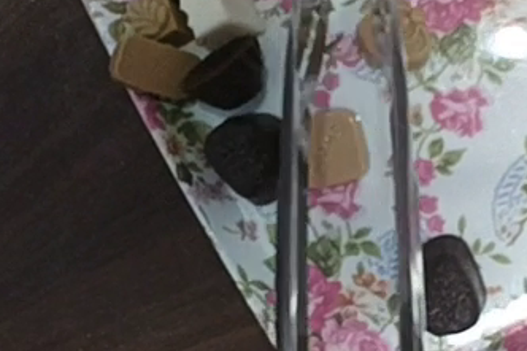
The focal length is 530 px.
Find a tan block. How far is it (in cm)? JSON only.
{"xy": [151, 67], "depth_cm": 17.6}
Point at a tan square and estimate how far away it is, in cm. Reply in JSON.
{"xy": [338, 151], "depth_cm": 17.9}
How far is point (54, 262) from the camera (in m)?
0.232
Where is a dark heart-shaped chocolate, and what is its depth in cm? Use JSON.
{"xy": [454, 286], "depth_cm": 17.4}
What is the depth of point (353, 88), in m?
0.184
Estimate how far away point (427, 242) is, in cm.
18.7
